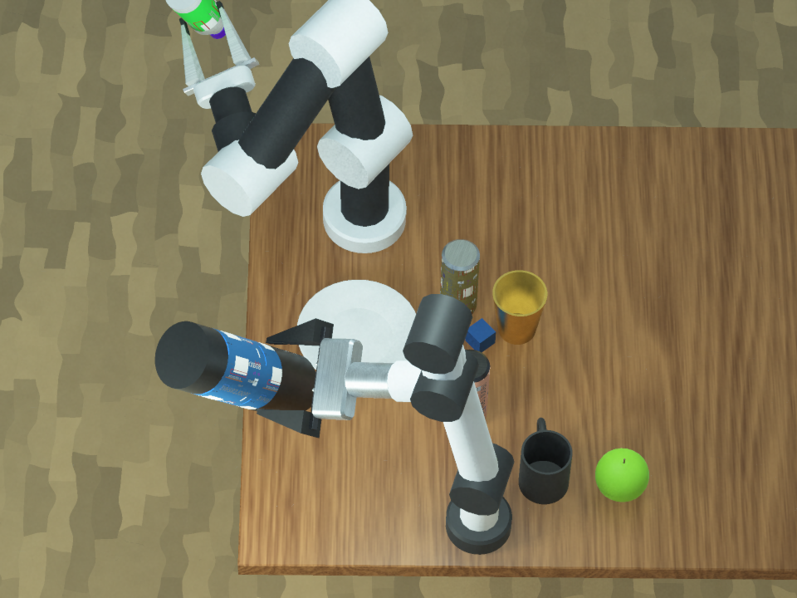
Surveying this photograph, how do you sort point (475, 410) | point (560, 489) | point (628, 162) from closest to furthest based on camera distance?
1. point (475, 410)
2. point (560, 489)
3. point (628, 162)

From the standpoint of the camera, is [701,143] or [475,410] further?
[701,143]

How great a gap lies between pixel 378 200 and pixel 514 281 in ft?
0.750

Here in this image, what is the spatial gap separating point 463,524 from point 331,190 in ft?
1.892

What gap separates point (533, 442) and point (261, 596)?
2.773 feet

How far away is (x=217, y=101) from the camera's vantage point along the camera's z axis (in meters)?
4.309

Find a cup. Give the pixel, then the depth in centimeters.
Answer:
[519,305], 440.2 centimeters

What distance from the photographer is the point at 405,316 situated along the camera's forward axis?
4397 millimetres

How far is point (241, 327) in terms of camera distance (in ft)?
17.042

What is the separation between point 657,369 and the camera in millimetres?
4373

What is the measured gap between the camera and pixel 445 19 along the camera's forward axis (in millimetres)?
5550

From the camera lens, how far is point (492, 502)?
4086 millimetres

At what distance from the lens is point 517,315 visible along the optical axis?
14.135 ft

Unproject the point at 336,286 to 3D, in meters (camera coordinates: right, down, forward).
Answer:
(-0.088, -0.018, 4.418)

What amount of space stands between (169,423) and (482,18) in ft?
3.260

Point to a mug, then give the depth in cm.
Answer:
[545,465], 428.2 cm

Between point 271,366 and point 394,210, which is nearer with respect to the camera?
point 271,366

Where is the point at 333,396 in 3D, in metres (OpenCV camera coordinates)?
(-0.084, 0.125, 3.985)

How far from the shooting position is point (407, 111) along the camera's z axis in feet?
17.846
